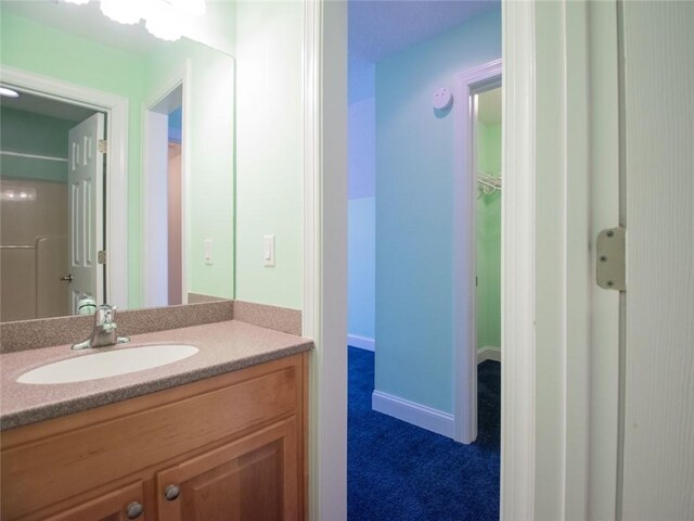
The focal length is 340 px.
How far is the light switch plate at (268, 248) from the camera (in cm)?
131.4
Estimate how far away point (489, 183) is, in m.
3.363
